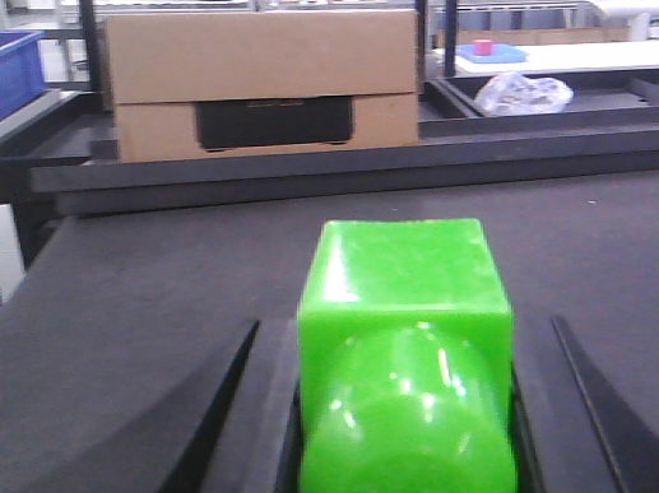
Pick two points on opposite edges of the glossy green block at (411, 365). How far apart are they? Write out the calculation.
Real size ≈ 3.2 cm
Edges: (299, 367), (513, 365)
Size in pixels = √((513 - 299)² + (367 - 365)²) = 214 px
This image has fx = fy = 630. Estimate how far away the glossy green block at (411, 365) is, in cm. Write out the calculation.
Distance = focal length · real size / size in pixels = 630 · 3.2 / 214 = 9.4 cm
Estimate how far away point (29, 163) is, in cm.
121.2
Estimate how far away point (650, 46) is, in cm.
257.4
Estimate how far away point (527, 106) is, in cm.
175.0
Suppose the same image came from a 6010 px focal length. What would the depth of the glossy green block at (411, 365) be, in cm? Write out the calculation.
Distance = focal length · real size / size in pixels = 6010 · 3.2 / 214 = 89.9 cm
